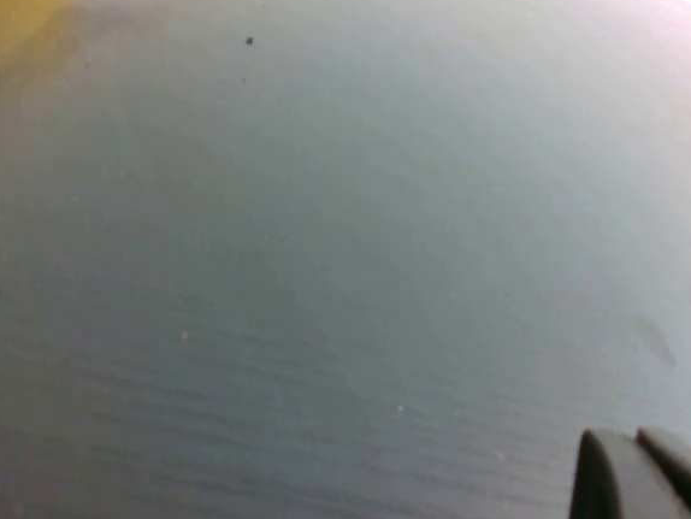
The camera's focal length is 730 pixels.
Which has the larger distance to the camera, point (30, 424) or point (382, 432)?
point (382, 432)
Can you tell if point (43, 29) is more than 40 centimetres away from the camera? (yes/no)
No.
is point (88, 460) behind point (240, 145) depth-wise
(yes/no)
No.
Measure point (43, 29) to point (263, 503), straight line. (Unit: centimeters)
13.7
Point (30, 424) is how far from point (240, 145)? (Unit: centimeters)
9.2
Say how far point (88, 460) is from point (382, 432). (Unit: centimeters)
5.1
Guess how far point (263, 503) is from the lens. (Unit: centimeters)
11.4
